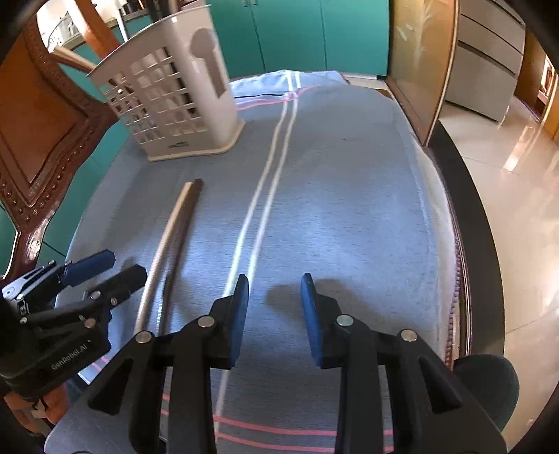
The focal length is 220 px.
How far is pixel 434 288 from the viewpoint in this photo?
104mm

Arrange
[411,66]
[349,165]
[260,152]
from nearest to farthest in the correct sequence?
[349,165], [260,152], [411,66]

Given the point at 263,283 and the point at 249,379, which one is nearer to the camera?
the point at 249,379

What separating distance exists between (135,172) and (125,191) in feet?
0.108

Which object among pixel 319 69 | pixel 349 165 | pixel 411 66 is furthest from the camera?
pixel 319 69

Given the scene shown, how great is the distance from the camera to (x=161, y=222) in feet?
0.597

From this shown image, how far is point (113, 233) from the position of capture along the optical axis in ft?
0.621

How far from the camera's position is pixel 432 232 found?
124 millimetres

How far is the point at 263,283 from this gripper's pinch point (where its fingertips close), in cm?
1.2

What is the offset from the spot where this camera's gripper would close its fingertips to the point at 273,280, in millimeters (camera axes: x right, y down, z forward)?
(-3, -2, 8)

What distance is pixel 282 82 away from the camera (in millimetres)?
254

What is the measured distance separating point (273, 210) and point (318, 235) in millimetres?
40

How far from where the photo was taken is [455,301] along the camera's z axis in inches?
4.07

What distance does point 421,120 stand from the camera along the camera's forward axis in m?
0.737

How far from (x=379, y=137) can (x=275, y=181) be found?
0.106 meters

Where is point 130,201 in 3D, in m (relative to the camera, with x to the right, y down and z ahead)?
(-0.171, -0.030, 0.210)

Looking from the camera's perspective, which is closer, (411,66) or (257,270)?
(257,270)

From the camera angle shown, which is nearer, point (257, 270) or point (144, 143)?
point (257, 270)

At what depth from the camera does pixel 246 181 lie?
186mm

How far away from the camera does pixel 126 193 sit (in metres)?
0.219

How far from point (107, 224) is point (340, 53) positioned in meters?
1.524

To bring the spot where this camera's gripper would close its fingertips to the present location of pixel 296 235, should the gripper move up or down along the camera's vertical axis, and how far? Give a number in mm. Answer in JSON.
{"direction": "up", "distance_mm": 31}

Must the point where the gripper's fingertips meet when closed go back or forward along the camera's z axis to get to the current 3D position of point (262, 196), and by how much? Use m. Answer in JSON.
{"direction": "forward", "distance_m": 0.044}

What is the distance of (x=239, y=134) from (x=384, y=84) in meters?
1.432

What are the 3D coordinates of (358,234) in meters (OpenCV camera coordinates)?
(0.055, 0.005, 0.138)

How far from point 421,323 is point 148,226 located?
23.5 cm

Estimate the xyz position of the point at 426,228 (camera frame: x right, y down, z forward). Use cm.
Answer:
(10.6, 0.1, 12.6)
